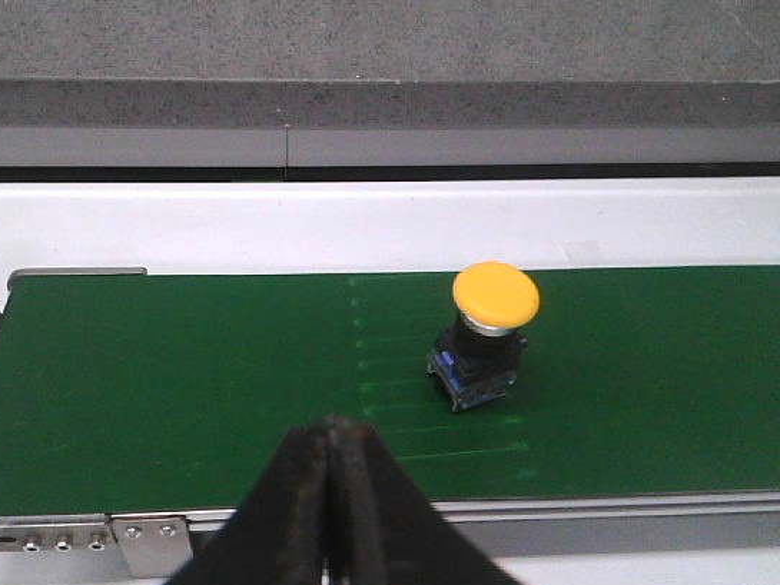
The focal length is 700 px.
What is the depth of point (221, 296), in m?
0.405
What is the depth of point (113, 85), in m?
0.496
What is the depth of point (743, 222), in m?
0.566
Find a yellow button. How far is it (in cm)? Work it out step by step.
Pixel: (491, 292)
Opposite edges: (454, 295), (538, 295)
Size in pixels = 538 - 454 = 84 px
True size ~ 3.8 cm
Depth = focal length * true size / size in pixels = 700 * 3.8 / 84 = 31.7 cm
